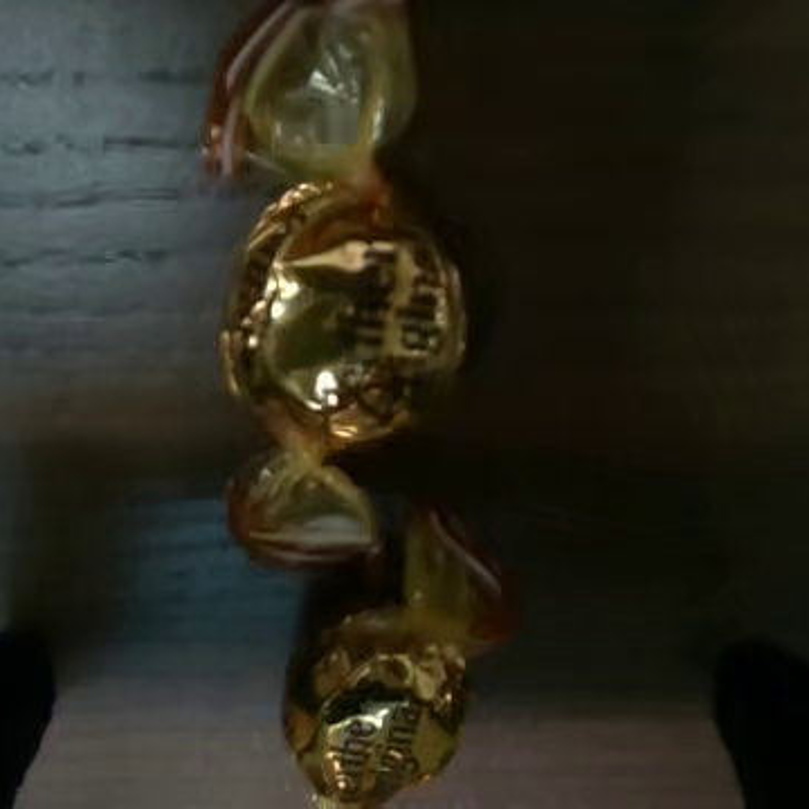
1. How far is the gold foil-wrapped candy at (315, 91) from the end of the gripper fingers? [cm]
6.9 centimetres
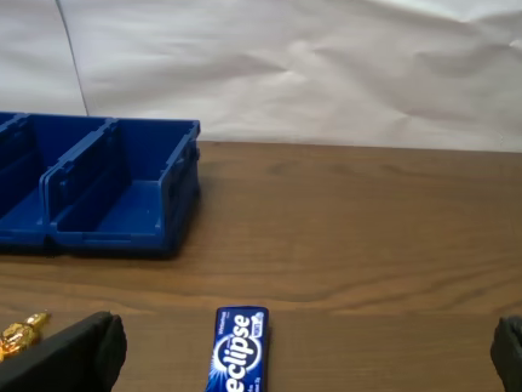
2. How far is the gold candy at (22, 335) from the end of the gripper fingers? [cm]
27.5 centimetres
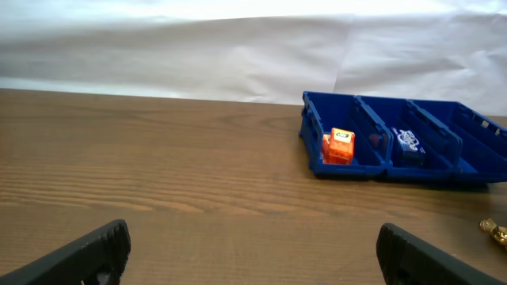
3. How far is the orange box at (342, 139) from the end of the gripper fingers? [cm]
33.9 centimetres
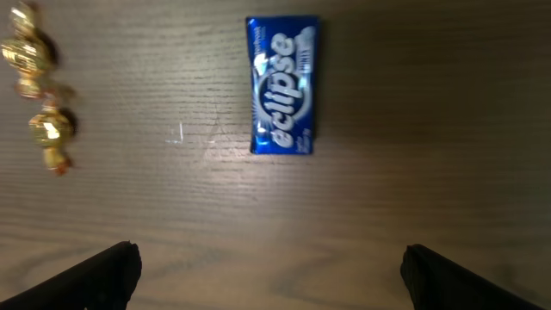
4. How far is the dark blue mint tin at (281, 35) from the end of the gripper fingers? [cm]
10.4 centimetres
